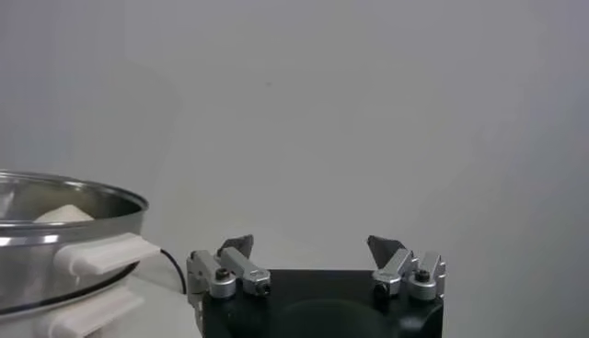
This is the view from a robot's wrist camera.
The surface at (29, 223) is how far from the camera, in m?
Roughly 0.243 m
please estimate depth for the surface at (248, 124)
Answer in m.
Roughly 0.619 m
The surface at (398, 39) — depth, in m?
Roughly 0.546 m
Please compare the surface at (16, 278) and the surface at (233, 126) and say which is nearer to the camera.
The surface at (16, 278)
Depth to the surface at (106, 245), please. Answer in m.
Roughly 0.289 m
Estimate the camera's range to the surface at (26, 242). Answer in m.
Roughly 0.240 m
